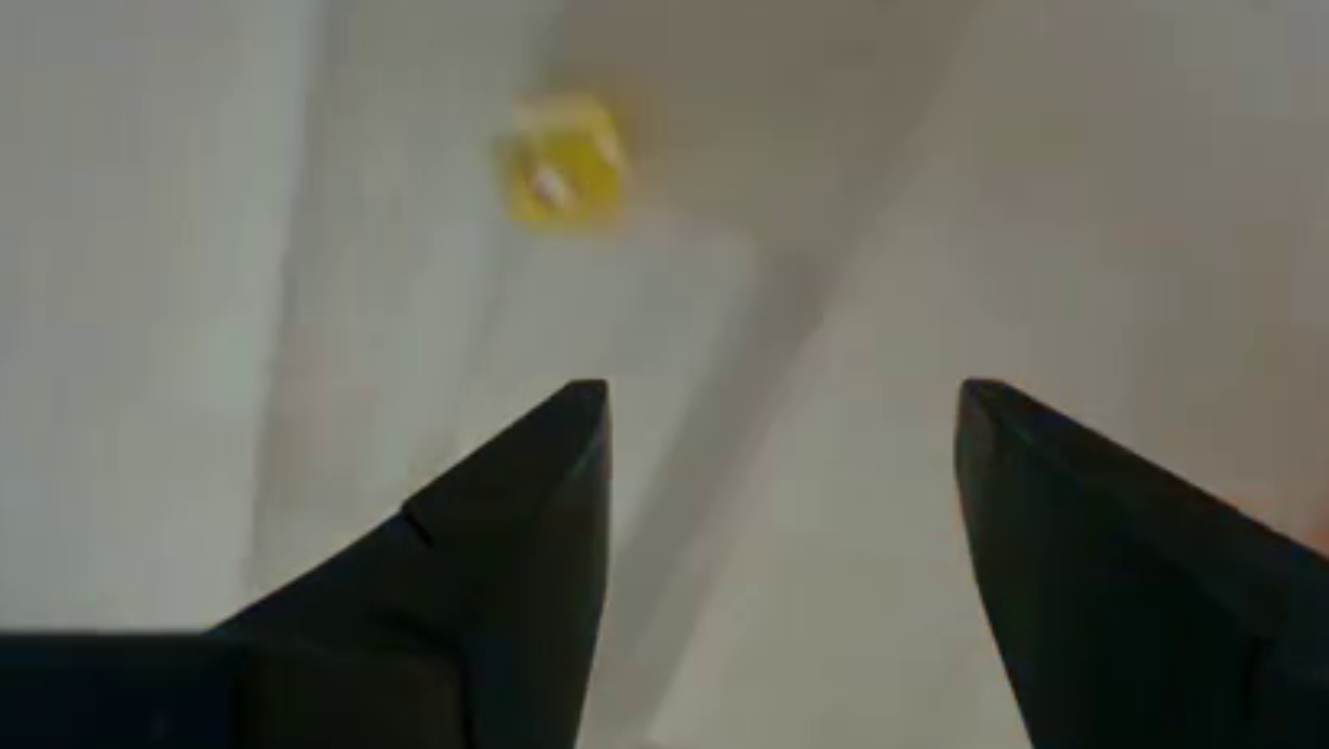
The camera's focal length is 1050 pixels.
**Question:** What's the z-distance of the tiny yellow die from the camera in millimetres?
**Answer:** ~151 millimetres

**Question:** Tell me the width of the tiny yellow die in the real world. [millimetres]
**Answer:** ~19 millimetres

